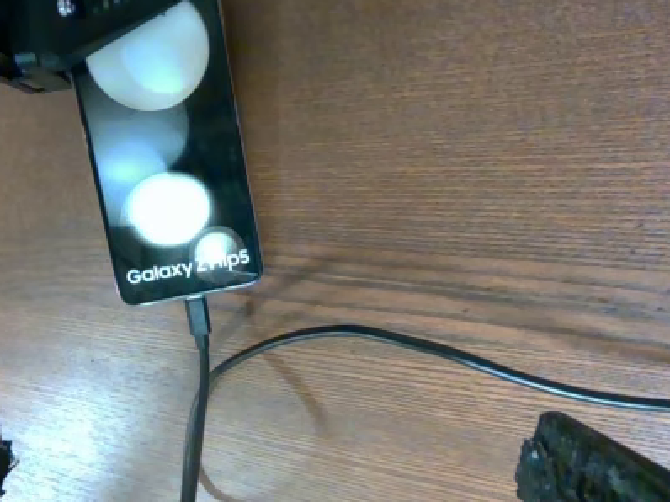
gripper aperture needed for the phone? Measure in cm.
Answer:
6.9cm
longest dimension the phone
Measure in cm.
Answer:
12.3cm
